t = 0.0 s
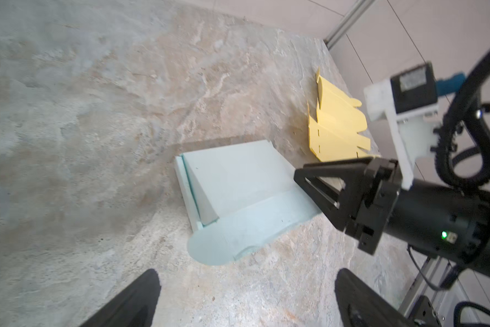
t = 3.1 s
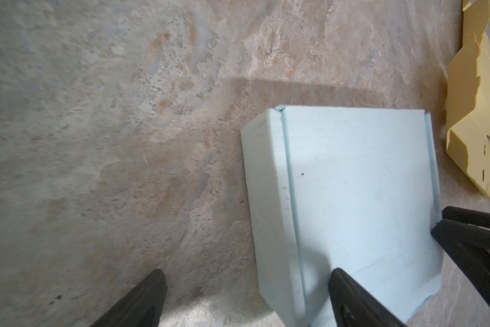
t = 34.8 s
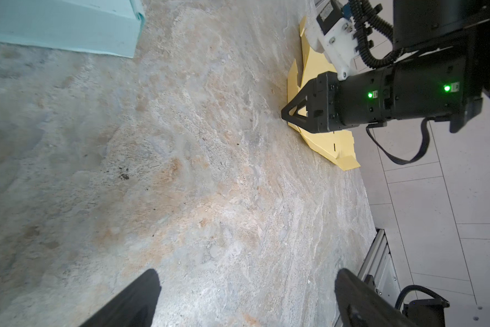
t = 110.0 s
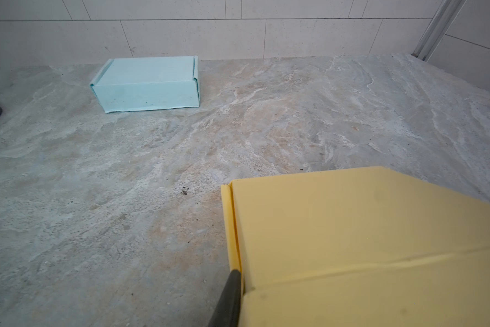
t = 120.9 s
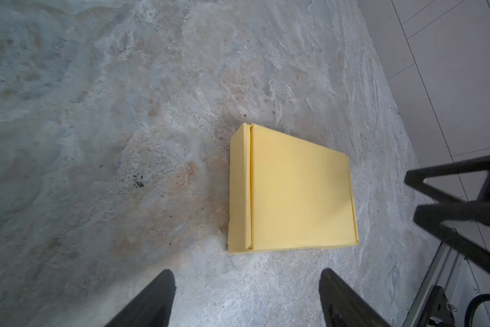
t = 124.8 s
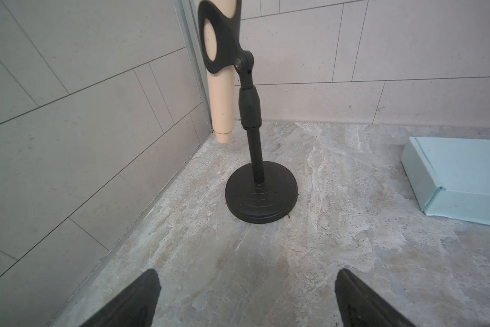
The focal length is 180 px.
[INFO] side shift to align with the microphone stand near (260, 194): right 2.2 cm
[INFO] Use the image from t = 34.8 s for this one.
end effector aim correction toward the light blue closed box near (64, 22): left 12.7 cm; up 11.8 cm
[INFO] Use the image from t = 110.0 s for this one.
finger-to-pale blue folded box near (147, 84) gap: 29.8 cm
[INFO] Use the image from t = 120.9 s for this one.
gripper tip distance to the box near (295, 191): 10.2 cm
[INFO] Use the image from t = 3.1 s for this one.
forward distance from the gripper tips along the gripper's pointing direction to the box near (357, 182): 3.4 cm
